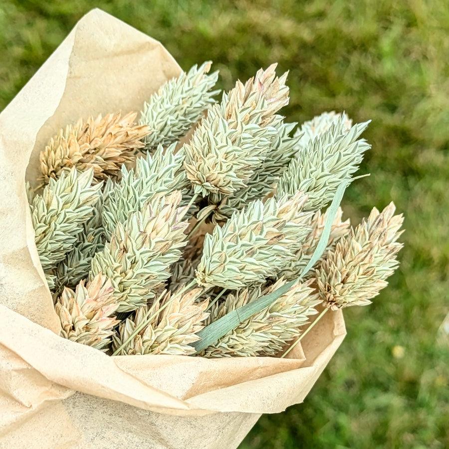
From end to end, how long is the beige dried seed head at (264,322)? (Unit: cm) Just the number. 3.8
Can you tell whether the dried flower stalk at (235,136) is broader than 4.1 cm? nope
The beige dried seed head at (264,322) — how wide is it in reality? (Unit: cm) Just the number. 2.1
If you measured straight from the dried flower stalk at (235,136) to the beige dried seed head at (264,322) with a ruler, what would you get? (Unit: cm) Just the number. 5.4
